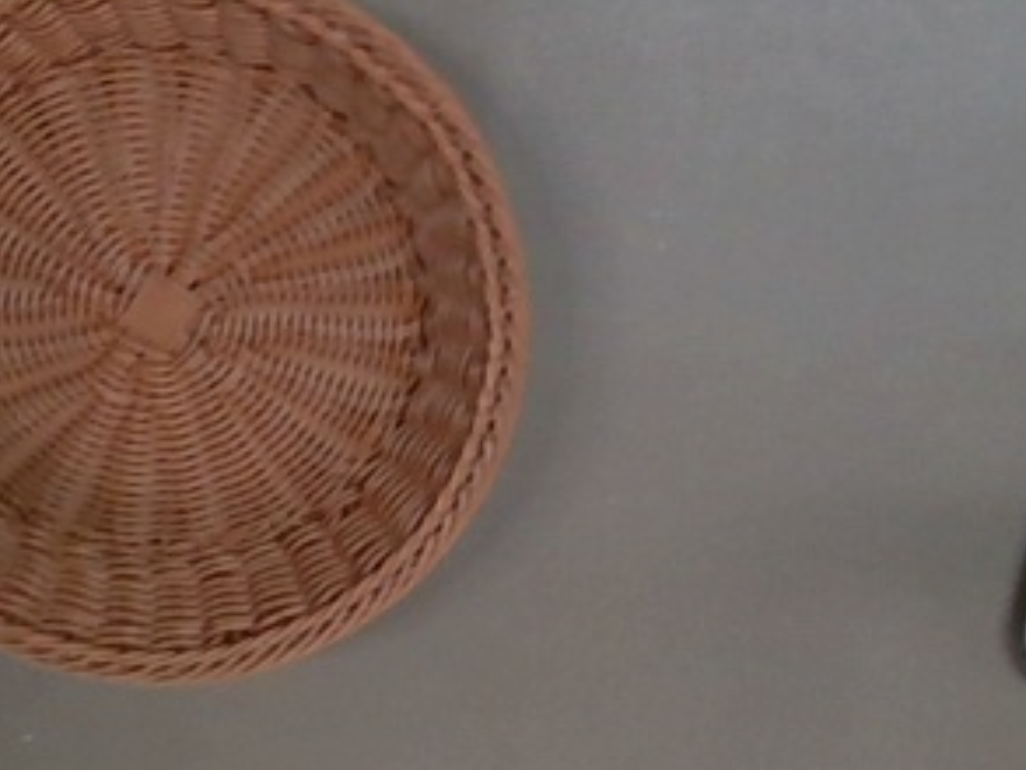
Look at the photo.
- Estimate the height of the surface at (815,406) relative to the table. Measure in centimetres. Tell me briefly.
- Measured up from the table, the surface at (815,406) is at 0.0 centimetres.
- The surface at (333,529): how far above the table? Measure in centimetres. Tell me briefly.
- The surface at (333,529) is 2.9 centimetres above the table.
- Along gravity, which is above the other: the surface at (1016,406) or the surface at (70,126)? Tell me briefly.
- The one that's higher is the surface at (70,126).
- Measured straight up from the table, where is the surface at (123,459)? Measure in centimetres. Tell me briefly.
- Measured up from the table, the surface at (123,459) is at 1.7 centimetres.
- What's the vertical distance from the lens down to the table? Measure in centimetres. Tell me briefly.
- The lens's height over the table is 56.8 centimetres.
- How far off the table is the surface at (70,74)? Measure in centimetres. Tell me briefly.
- Measured up from the table, the surface at (70,74) is at 2.5 centimetres.
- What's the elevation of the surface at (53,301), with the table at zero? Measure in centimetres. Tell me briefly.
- Measured up from the table, the surface at (53,301) is at 1.8 centimetres.
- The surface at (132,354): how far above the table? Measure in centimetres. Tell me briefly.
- Relative to the table, the height of the surface at (132,354) is 1.8 centimetres.
